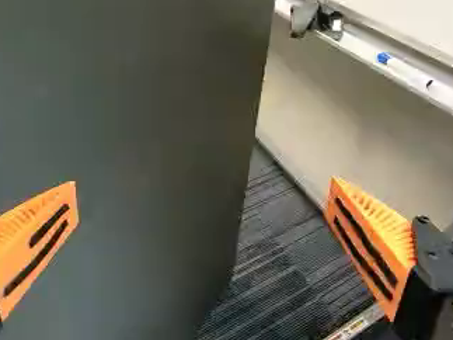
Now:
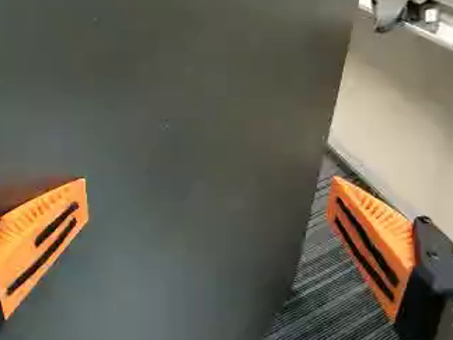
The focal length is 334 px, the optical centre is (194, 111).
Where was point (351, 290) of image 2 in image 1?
[272, 276]
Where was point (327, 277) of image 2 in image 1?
[252, 265]
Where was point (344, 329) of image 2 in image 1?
[263, 312]
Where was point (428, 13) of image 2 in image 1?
[335, 23]
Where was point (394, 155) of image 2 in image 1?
[318, 154]
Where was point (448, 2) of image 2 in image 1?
[350, 14]
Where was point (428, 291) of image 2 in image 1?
on the gripper
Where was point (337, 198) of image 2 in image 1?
on the gripper
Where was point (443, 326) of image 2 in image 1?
on the gripper
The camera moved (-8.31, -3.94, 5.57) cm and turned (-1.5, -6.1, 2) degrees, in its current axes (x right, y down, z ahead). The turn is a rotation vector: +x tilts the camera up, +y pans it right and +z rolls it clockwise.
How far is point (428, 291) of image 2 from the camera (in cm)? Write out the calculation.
In image 1: it moves with the camera, so can't triangulate
Depth by eye ≈ 10.8 cm
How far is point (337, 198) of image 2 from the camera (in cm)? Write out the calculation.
In image 1: it moves with the camera, so can't triangulate
Depth by eye ≈ 17.2 cm
